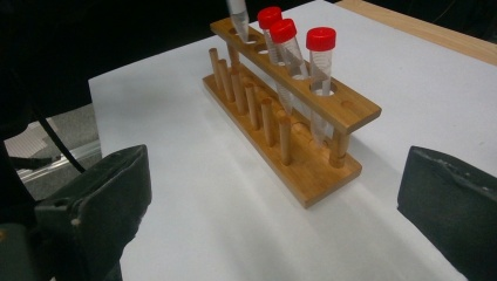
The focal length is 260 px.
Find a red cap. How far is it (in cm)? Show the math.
Position in the image: (321, 35)
Opposite edges: (307, 39), (334, 39)
Size in the image = 334 - 307 = 27 px
Physical size ~ 1.9 cm
Distance from the camera = focal length * physical size / size in the image = 260 * 1.9 / 27 = 18.3 cm
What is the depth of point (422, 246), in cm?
19.9
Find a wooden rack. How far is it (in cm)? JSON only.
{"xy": [314, 169], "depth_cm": 24.3}
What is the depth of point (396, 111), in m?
0.303
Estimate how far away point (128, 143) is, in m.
0.320
